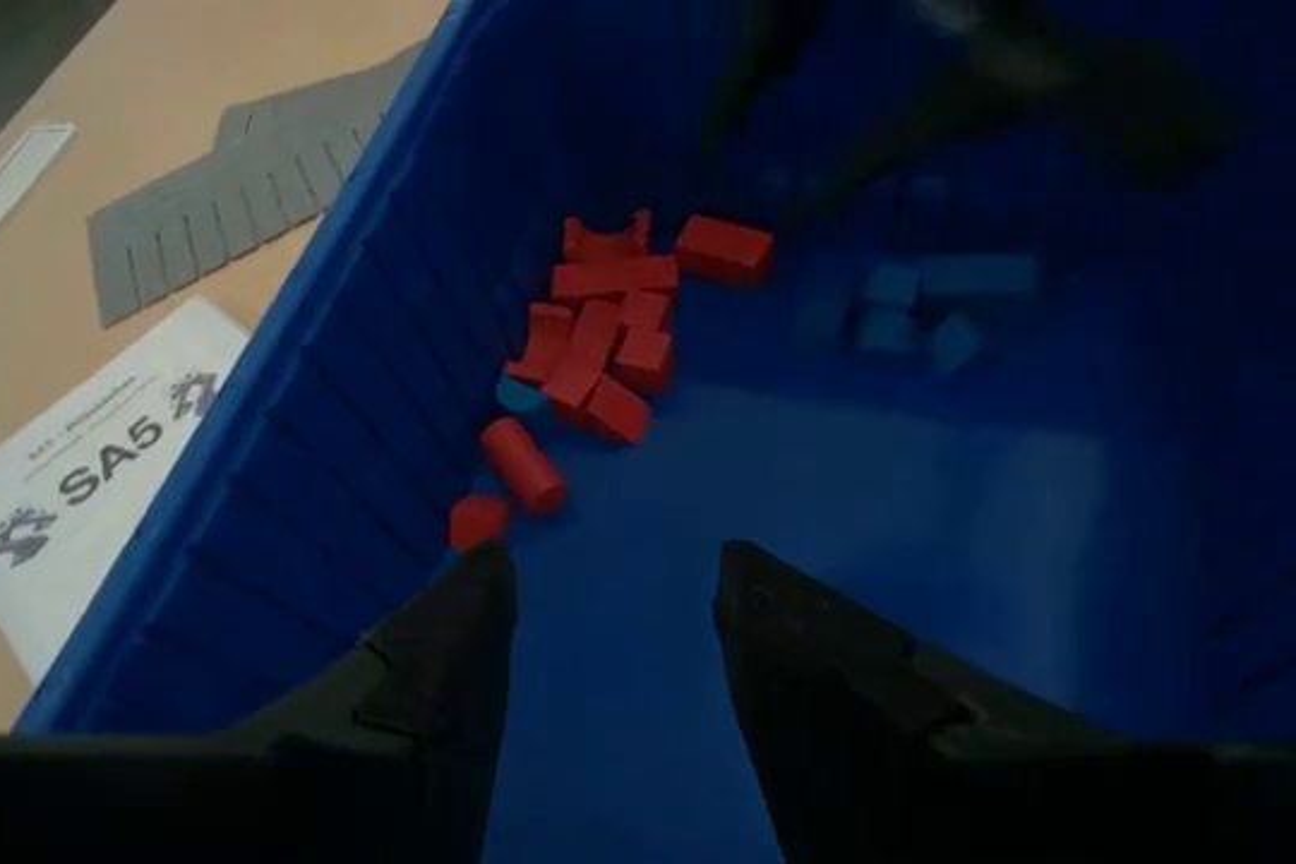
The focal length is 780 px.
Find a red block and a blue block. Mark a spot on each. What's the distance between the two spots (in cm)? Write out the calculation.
Red block: pixel (721, 248), depth ≈ 51.8 cm
Blue block: pixel (956, 344), depth ≈ 46.3 cm
Offset in the image plane ≈ 14.7 cm
Depth offset = 51.8 - 46.3 = 5.5 cm
Straight-line distance = √(offset in the image plane² + depth offset²) = √(14.7² + 5.5²) = 15.7 cm
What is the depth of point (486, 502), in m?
0.488
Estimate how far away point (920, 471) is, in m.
0.439
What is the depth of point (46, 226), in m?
0.834
